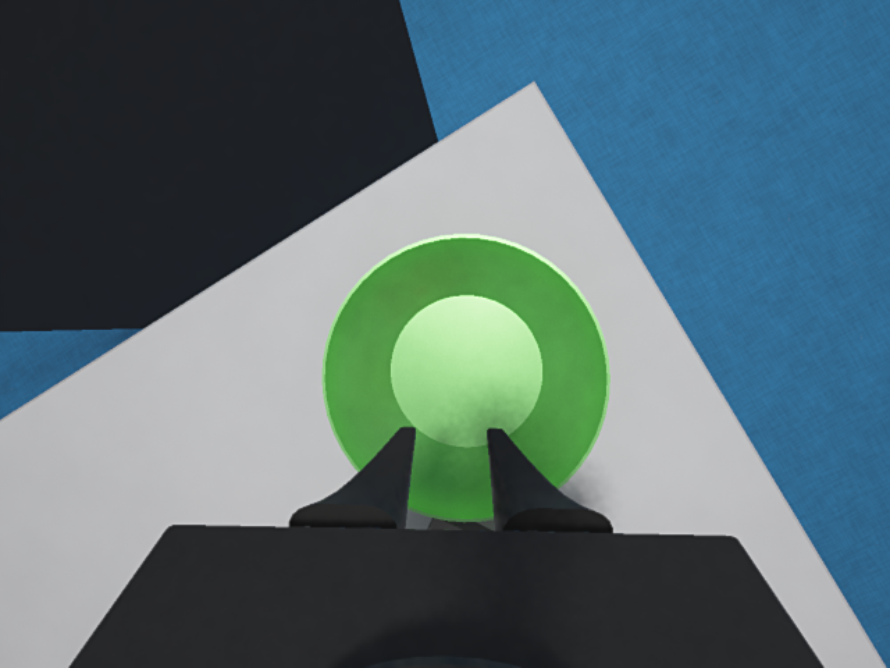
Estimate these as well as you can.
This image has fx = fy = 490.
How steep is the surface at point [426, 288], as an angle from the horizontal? 48 degrees
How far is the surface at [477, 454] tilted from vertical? 44 degrees
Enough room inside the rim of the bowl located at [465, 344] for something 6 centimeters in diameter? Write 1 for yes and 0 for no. 1
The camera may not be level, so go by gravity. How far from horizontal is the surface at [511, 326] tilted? 0 degrees
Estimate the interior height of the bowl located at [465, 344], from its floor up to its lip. 3 centimeters
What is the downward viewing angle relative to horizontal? 85 degrees
